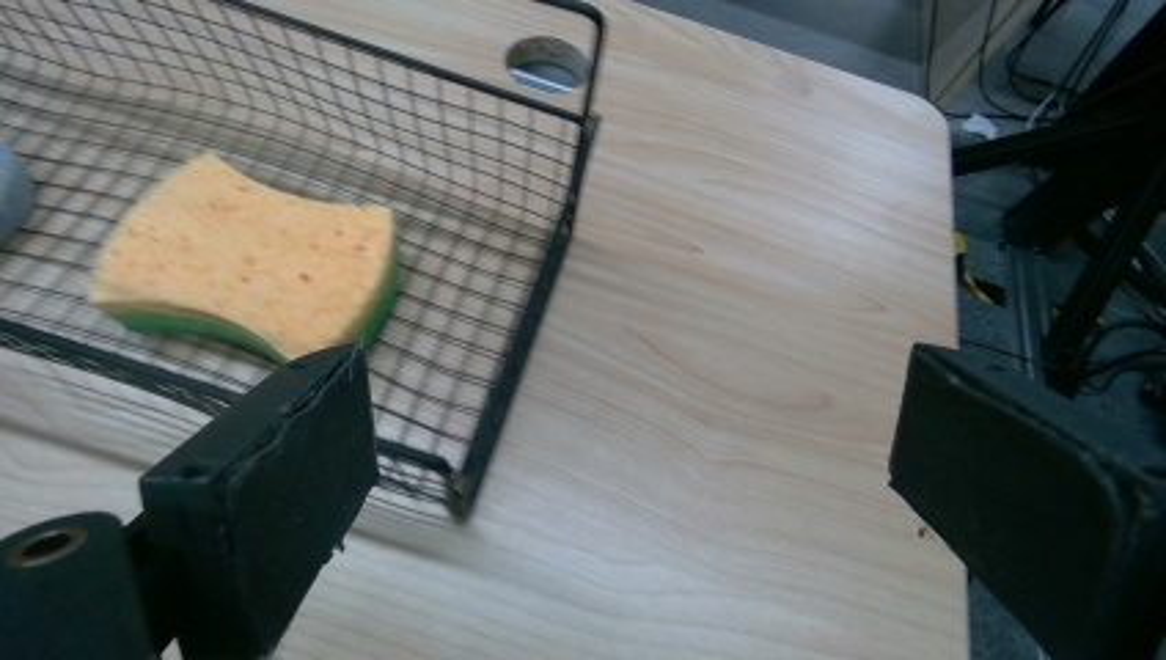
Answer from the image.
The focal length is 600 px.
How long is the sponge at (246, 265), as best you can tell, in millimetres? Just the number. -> 105
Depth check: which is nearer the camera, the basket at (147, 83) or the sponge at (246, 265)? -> sponge
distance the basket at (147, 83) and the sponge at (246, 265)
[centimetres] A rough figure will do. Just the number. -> 15
